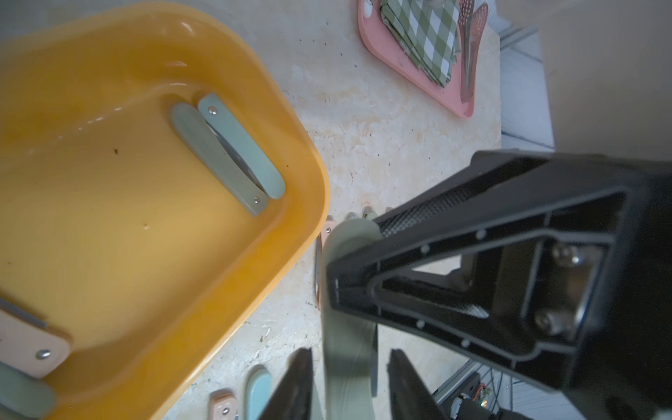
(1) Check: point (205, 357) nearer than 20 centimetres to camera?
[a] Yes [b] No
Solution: [a] Yes
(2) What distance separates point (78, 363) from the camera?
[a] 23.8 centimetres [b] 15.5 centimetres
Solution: [b] 15.5 centimetres
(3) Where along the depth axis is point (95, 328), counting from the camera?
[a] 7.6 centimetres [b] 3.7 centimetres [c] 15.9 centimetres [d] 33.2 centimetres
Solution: [c] 15.9 centimetres
